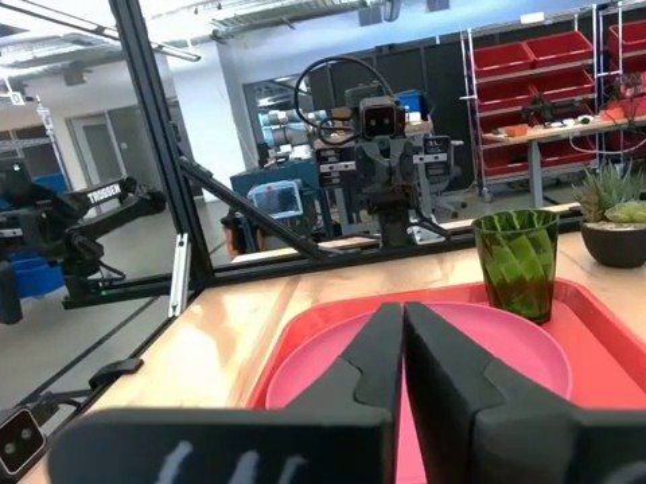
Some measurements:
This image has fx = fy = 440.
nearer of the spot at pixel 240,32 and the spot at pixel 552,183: The spot at pixel 552,183
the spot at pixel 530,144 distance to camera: 3.13m
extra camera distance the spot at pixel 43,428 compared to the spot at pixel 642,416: 0.41m
